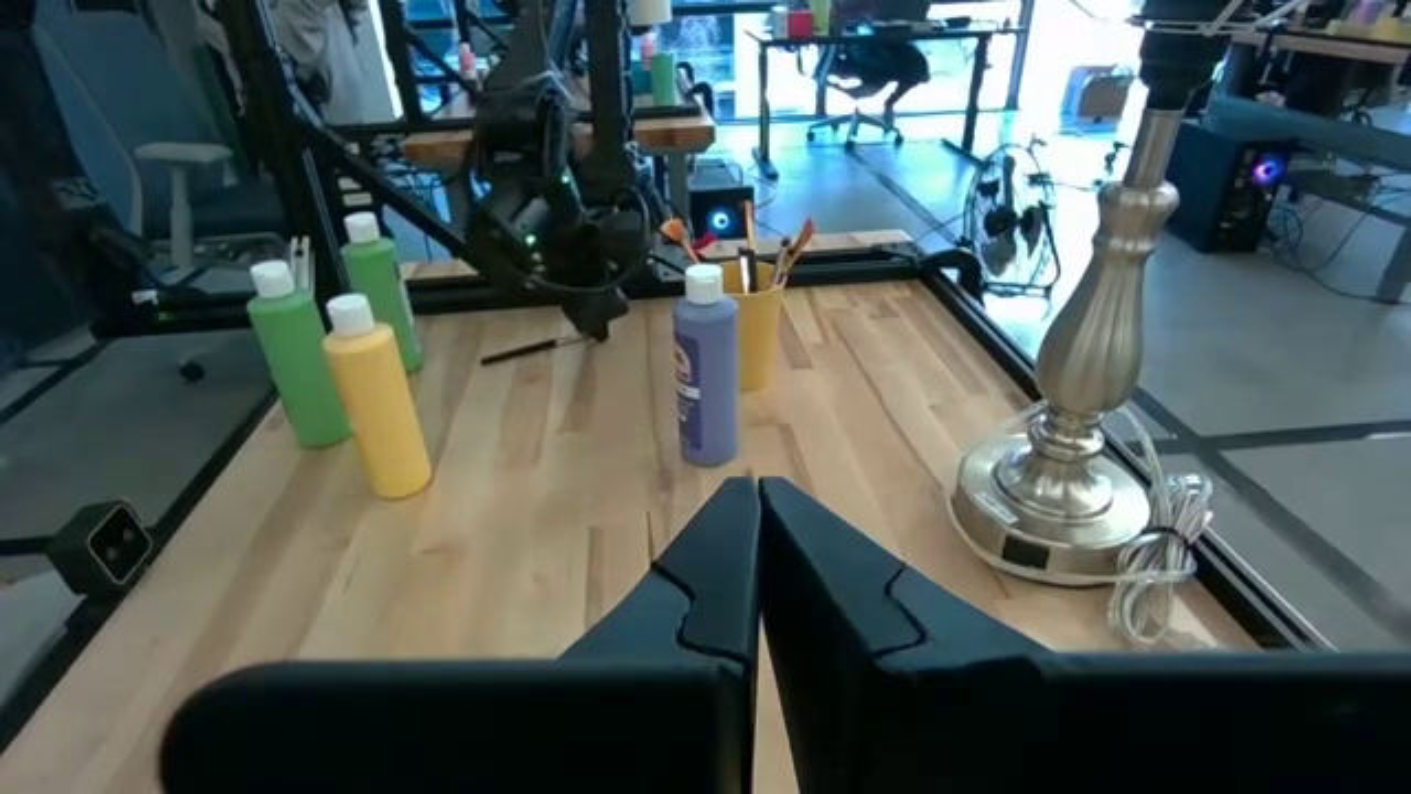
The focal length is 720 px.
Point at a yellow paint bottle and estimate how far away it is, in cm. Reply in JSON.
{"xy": [360, 345], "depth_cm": 50.2}
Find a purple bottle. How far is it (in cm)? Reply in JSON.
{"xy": [708, 312], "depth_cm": 52.8}
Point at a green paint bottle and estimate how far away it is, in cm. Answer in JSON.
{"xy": [287, 320], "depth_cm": 57.0}
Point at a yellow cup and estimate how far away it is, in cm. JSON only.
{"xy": [761, 305], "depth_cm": 64.1}
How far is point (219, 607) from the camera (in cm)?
47.8
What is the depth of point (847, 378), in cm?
70.5
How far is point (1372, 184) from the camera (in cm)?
271.5
